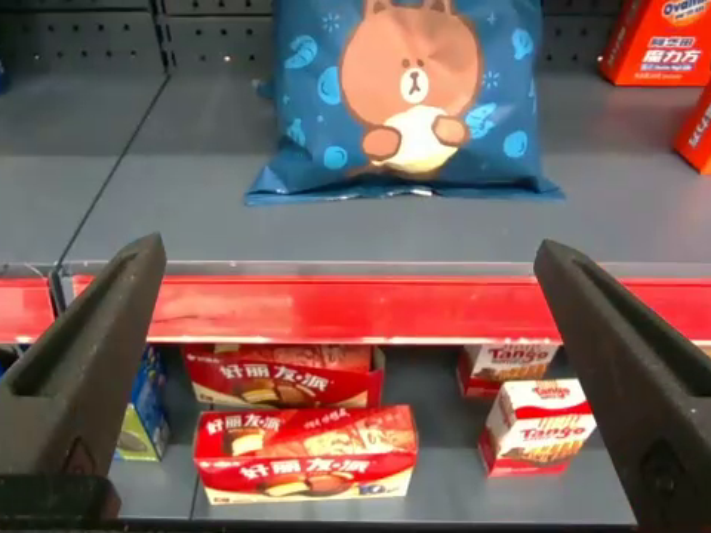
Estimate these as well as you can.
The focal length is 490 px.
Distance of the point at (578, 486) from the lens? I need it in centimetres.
62.3 centimeters from the camera.
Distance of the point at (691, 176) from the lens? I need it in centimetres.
38.9 centimeters from the camera.
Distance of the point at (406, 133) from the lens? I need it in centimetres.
33.9 centimeters from the camera.
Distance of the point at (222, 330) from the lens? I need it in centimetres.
30.1 centimeters from the camera.
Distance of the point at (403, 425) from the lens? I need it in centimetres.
53.5 centimeters from the camera.
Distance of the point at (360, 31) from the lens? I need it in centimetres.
30.8 centimeters from the camera.
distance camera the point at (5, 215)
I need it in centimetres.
Around 31.0 centimeters.
